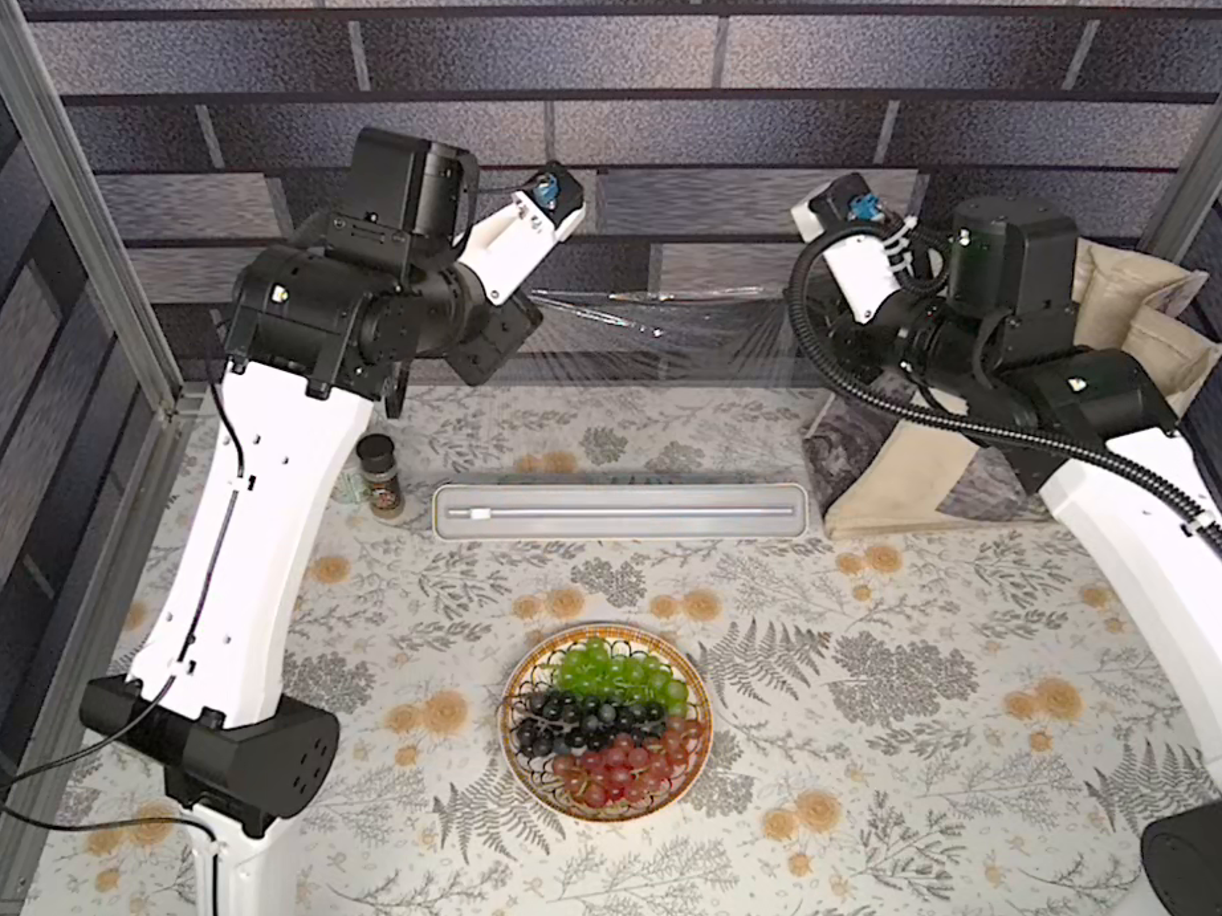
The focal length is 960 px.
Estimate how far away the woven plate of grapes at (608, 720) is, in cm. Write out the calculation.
Actual size ≈ 19.7 cm
Edge pixels: (535, 793), (680, 648)
Apparent size = √((680 - 535)² + (793 - 648)²) = 205 px
Distance from the camera = focal length · actual size / apparent size = 960 · 19.7 / 205 = 92.3 cm
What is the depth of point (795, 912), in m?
0.834
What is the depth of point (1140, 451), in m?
0.511
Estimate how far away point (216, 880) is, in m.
0.579
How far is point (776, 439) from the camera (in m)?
1.179
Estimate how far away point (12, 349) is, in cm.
94.9
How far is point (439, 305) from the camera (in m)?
0.576
